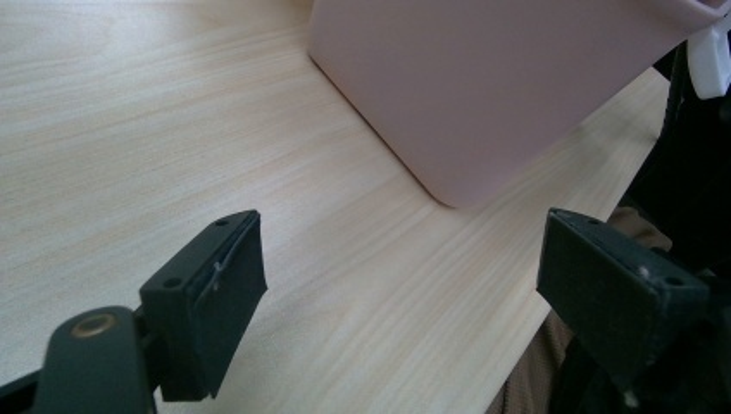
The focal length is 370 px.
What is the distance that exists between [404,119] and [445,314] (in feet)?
0.325

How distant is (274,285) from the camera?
14.8 cm

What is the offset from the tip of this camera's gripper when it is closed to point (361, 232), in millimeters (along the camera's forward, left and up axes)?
(64, 12, -5)

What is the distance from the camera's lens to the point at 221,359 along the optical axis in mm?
72

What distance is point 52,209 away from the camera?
5.13 inches

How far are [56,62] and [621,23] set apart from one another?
0.712 ft

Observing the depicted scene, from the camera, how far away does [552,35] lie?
5.13 inches

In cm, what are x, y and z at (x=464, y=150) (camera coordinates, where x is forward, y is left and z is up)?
(17.8, -4.8, 2.6)

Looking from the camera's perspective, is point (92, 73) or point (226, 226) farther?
point (92, 73)

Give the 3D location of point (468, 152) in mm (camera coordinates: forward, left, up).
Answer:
(177, -50, 25)

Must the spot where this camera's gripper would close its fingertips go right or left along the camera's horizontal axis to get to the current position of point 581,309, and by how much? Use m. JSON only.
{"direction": "right", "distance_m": 0.036}

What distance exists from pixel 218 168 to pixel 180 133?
0.023 m

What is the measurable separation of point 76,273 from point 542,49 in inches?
7.08

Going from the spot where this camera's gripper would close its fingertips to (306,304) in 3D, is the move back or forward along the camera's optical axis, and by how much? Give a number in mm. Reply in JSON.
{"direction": "forward", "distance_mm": 37}

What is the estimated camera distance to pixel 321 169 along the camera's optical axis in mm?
186

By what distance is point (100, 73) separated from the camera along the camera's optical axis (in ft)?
0.539

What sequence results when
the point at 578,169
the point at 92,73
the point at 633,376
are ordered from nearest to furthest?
1. the point at 633,376
2. the point at 92,73
3. the point at 578,169

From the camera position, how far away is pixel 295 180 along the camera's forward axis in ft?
0.580

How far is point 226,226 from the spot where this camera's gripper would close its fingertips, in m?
0.050

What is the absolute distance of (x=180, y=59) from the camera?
18.6 cm

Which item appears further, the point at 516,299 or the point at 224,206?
the point at 516,299

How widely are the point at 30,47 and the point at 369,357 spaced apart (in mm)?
193

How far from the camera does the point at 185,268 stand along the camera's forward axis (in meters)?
0.067

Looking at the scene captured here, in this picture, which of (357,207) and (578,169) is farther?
(578,169)

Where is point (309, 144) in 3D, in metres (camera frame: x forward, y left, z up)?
(0.191, 0.028, 0.032)

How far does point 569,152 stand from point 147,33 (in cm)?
29.3

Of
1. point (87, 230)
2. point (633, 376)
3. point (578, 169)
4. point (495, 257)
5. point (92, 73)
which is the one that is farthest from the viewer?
point (578, 169)
